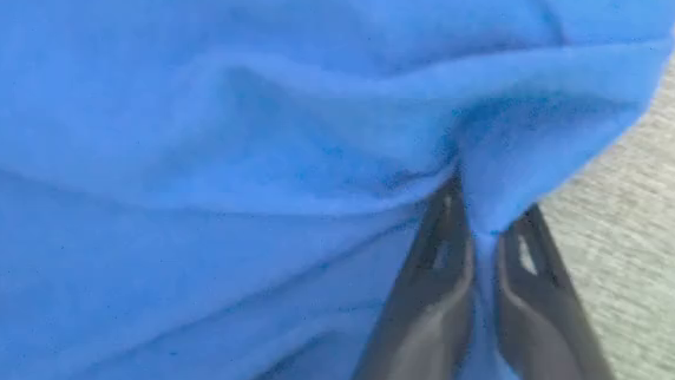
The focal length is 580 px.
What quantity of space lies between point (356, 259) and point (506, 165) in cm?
3.2

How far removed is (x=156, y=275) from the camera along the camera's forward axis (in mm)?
114

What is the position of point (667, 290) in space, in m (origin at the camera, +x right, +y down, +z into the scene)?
(0.058, 0.019, 0.096)

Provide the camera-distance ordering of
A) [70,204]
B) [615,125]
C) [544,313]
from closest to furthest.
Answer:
[544,313]
[615,125]
[70,204]

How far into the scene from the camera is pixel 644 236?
0.097 meters

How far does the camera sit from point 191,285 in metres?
0.112

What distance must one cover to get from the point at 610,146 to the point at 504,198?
0.026 meters

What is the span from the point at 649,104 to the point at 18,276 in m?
0.117

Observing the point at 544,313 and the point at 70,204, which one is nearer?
the point at 544,313

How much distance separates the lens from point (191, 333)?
11.4cm

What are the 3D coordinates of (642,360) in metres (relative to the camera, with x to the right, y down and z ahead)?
(0.054, 0.031, 0.098)

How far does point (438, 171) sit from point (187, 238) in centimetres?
4.6

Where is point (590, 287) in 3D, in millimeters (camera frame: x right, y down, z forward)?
(45, 18, 100)

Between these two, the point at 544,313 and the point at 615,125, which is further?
the point at 615,125

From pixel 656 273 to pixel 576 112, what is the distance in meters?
0.033

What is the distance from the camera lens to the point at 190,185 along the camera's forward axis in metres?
0.110

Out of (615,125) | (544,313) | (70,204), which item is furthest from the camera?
(70,204)

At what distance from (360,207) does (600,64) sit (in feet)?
0.156

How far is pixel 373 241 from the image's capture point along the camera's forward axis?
0.106 meters

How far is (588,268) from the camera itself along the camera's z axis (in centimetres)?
10.0

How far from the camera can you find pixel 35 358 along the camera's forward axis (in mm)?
119

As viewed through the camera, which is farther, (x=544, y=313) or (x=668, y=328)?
(x=668, y=328)

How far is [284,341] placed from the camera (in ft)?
0.357
